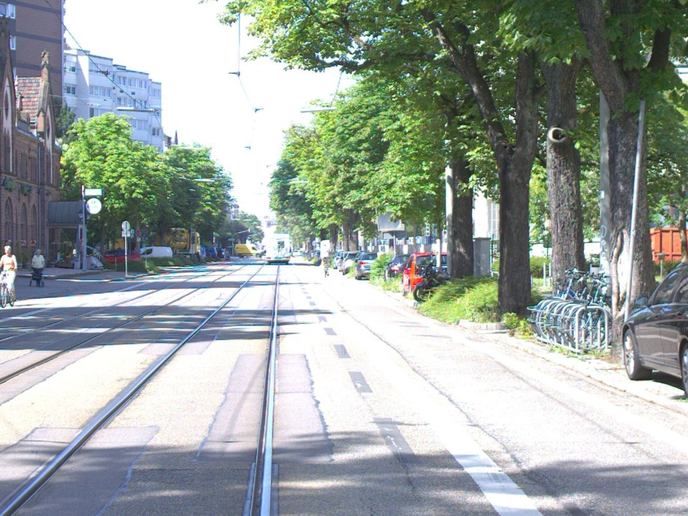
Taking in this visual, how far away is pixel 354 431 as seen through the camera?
14079 mm

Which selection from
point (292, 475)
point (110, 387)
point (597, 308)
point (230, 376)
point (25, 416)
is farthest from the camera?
point (597, 308)

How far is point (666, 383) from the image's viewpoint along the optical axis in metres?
19.8

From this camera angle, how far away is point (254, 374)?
66.4 ft

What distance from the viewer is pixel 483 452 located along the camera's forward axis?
507 inches

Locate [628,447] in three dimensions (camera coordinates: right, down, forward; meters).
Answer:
(2.14, 1.42, 13.17)

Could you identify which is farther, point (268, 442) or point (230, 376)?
point (230, 376)

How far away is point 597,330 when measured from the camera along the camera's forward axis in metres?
24.8

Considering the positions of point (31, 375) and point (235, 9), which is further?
point (235, 9)

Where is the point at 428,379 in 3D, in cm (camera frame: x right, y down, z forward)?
(96, 137, 1984)

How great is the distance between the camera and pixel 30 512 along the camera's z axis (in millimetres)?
9970

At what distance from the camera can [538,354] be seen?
82.6 feet

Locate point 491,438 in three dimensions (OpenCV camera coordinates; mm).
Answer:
(1155, 1412, 13738)

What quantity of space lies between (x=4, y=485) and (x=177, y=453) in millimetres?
1868

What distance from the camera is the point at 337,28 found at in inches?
1643

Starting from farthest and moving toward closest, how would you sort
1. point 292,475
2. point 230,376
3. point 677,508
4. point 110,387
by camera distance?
point 230,376, point 110,387, point 292,475, point 677,508

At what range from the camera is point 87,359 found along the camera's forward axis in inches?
896

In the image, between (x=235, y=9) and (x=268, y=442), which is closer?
(x=268, y=442)

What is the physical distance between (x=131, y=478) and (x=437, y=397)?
261 inches

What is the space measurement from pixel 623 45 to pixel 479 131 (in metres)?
21.6

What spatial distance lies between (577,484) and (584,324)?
540 inches

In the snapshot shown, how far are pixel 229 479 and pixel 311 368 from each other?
32.6 ft

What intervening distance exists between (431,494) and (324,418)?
448 cm
